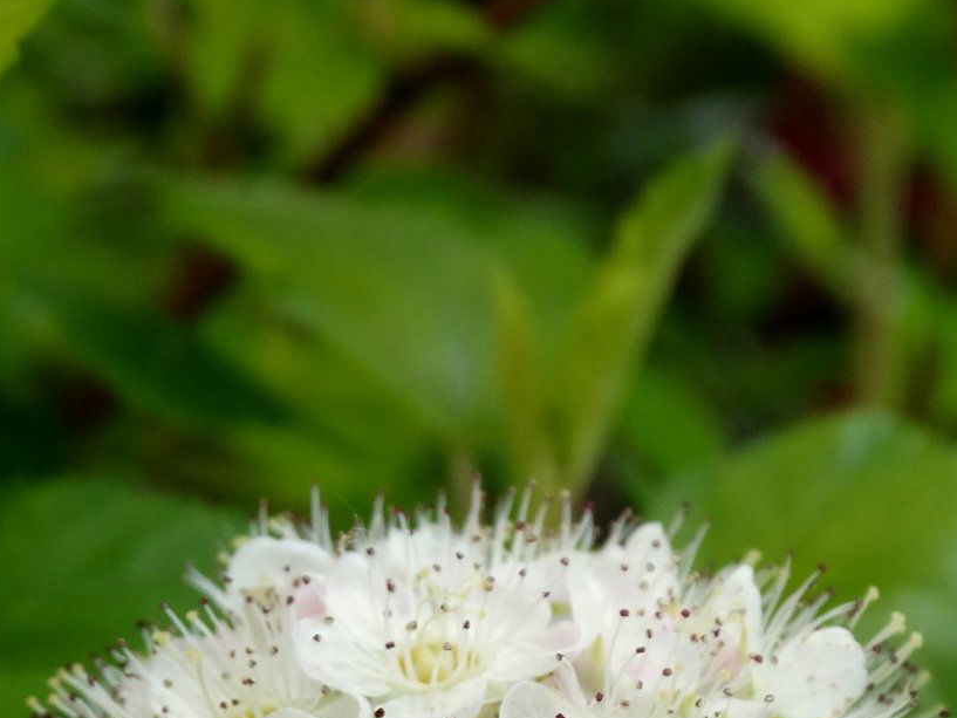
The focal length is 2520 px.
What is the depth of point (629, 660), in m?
0.094
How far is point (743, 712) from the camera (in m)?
0.094
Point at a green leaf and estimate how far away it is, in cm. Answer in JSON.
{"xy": [628, 305], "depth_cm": 13.4}
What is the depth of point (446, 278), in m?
0.153
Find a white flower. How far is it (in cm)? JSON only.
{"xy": [178, 713], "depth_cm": 9.7}
